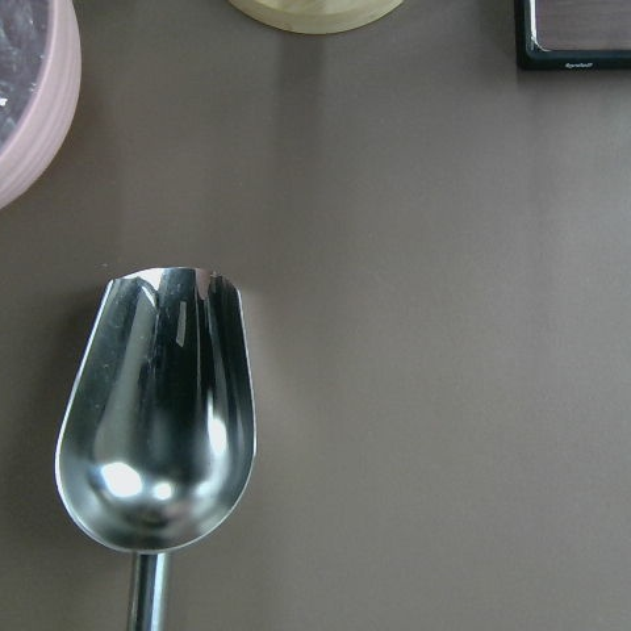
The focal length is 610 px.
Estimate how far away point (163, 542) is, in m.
0.301
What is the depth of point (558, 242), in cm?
36.0
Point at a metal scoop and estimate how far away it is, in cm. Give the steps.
Pixel: (157, 437)
Edge pixels: (63, 422), (249, 472)
Size in pixels = sqrt((249 - 63)**2 + (472 - 422)**2) = 193 px
True size ~ 9.7 cm
Depth = focal length * true size / size in pixels = 610 * 9.7 / 193 = 30.7 cm
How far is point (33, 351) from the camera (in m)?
0.338
